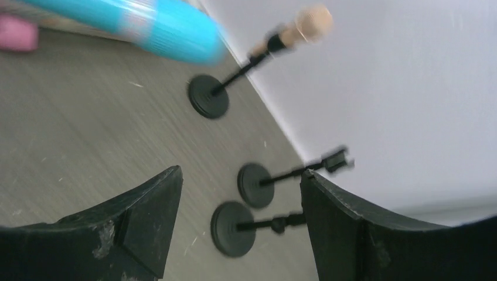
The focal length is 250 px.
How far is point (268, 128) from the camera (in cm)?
72.6
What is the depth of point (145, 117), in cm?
47.4
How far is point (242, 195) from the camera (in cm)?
56.9
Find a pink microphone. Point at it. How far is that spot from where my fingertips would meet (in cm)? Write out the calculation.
Where the fingertips would meet: pixel (240, 174), depth: about 14.9 cm
Pink microphone: pixel (17, 29), depth: about 33.9 cm
Ahead = object depth - fingertip depth = 33.9 - 14.9 = 19.0 cm
Right of the fingertips: about -30.4 cm
Down from the fingertips: about -17.2 cm
Total distance = sqrt(ahead^2 + right^2 + down^2) = sqrt(19.0^2 + (-30.4)^2 + (-17.2)^2) = 39.8 cm
